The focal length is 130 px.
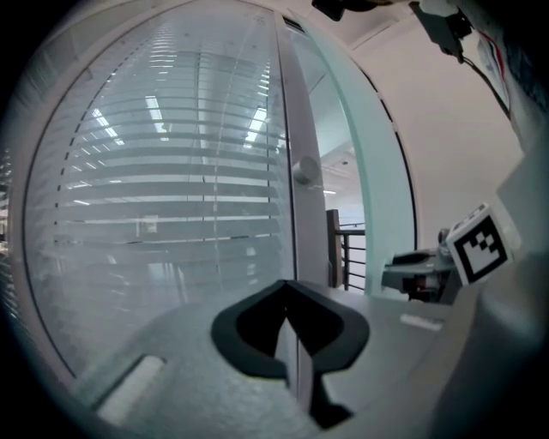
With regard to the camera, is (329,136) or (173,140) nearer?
(173,140)

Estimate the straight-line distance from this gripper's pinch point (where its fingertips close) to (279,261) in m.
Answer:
0.03

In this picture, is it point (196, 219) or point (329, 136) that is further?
point (329, 136)

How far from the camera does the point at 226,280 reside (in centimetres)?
11.1

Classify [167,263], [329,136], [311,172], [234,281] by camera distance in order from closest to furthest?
[167,263] < [234,281] < [311,172] < [329,136]

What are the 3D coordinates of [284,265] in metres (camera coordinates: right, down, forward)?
(0.006, 0.054, 0.138)

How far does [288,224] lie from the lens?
143mm

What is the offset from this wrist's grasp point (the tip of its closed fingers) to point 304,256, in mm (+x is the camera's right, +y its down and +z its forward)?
(22, -7, 34)

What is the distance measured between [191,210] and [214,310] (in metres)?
0.10

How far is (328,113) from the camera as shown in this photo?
152.9 cm

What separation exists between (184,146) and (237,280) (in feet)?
0.46

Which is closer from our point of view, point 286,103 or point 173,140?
point 173,140

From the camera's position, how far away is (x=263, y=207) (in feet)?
0.44

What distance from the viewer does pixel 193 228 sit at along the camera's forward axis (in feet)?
0.34

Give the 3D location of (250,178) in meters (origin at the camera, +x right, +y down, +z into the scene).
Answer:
(-0.029, -0.040, 0.129)

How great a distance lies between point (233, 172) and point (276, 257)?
0.10 m

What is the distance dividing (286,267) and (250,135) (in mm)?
155

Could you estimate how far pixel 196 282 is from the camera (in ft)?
0.32

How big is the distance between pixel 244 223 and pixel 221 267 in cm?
4.8

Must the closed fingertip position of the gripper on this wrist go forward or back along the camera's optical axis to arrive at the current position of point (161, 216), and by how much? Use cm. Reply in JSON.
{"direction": "back", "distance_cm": 2.2}

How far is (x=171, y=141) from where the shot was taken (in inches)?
3.60

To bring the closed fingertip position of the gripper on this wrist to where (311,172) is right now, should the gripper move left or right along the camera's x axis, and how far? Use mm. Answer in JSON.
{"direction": "right", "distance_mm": 32}

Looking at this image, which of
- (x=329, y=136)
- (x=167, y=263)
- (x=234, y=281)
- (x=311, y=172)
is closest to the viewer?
(x=167, y=263)

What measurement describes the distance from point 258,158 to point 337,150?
6.093ft

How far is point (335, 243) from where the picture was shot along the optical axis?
1.59m

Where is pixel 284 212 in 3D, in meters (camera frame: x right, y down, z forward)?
(0.006, -0.005, 0.142)

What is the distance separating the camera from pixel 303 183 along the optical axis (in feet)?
0.49
